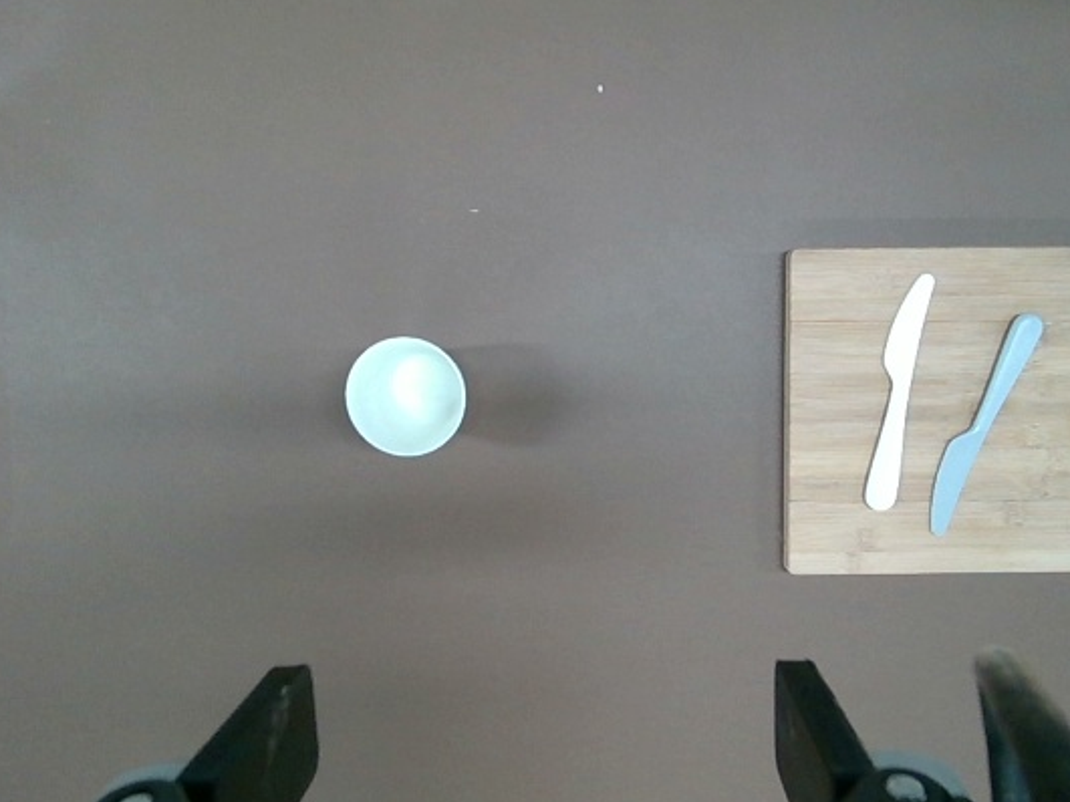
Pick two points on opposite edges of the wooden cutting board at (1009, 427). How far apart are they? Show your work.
Real size ≈ 23.4 cm
Endpoints: (1009, 248), (1009, 569)
Apparent size = 569 − 248 = 321 px
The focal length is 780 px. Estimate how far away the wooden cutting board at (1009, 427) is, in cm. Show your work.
Depth = focal length × real size / apparent size = 780 × 23.4 / 321 = 56.9 cm
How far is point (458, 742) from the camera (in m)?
0.591
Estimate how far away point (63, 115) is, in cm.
56.5
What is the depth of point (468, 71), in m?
0.563
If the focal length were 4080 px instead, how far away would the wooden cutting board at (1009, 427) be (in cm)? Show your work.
Depth = focal length × real size / apparent size = 4080 × 23.4 / 321 = 297.4 cm
